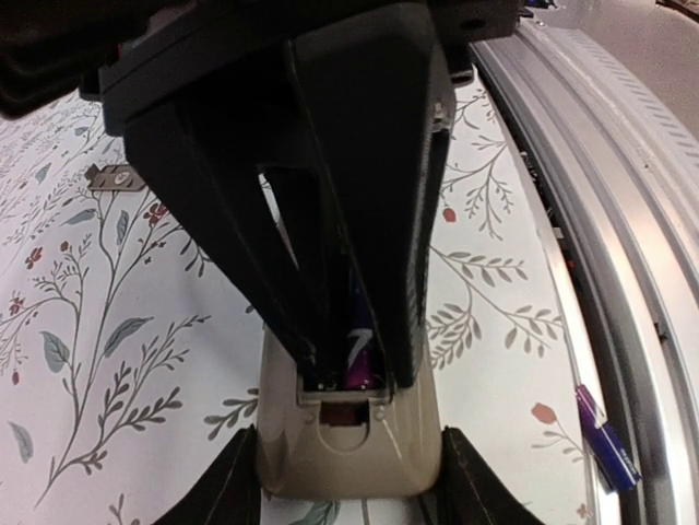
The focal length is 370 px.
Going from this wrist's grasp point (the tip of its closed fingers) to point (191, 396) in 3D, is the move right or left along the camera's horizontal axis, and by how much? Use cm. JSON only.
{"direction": "left", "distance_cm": 5.4}

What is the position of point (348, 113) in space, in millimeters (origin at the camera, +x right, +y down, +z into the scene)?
(0, -21, 52)

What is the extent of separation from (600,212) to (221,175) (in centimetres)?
15.9

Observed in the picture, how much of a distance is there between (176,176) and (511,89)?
23.6cm

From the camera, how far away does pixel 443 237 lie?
0.145m

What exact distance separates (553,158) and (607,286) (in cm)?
8.0

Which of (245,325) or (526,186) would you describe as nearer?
(245,325)

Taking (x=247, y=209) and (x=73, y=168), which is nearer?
(x=247, y=209)

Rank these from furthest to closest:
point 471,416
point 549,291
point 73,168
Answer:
point 73,168 → point 549,291 → point 471,416

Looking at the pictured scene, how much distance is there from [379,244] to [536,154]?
0.549 feet

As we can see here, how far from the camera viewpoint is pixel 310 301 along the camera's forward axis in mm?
84

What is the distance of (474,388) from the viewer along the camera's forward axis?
0.107 m

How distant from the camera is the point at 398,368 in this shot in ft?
0.270

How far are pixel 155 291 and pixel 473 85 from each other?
22.4cm

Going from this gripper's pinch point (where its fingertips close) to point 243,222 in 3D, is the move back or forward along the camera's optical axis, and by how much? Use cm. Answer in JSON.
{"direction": "back", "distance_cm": 2.5}

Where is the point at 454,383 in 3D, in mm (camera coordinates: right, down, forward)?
(34, 39, 109)

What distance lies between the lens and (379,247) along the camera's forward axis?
0.064 meters

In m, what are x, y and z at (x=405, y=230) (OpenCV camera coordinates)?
(0.010, -0.005, 0.062)

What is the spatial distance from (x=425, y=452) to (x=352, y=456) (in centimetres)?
1.8

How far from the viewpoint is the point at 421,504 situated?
0.087 m

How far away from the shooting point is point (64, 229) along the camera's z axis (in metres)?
0.186

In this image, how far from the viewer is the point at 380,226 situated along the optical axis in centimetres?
6.2

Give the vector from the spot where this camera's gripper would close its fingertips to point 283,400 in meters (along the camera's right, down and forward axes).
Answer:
(-0.016, -0.016, -0.005)

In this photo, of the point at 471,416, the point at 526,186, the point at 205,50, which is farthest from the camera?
the point at 526,186

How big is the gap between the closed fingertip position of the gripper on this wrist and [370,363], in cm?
2.5

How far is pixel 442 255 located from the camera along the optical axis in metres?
0.140
